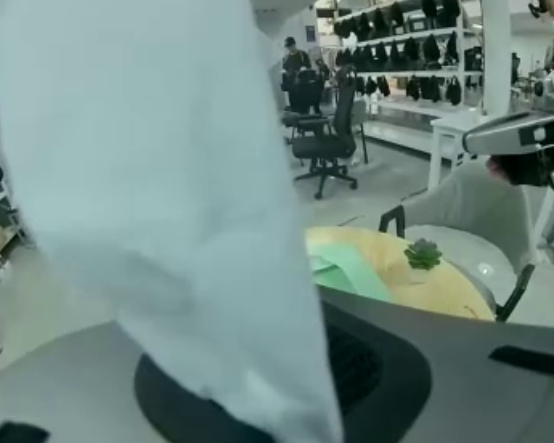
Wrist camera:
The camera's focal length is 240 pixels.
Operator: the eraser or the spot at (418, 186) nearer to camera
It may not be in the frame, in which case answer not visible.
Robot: not visible
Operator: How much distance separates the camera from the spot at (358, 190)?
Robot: 88.2 inches
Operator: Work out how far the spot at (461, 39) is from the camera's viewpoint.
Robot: 59.2 inches
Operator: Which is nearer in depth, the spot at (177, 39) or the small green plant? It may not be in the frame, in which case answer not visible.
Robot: the spot at (177, 39)
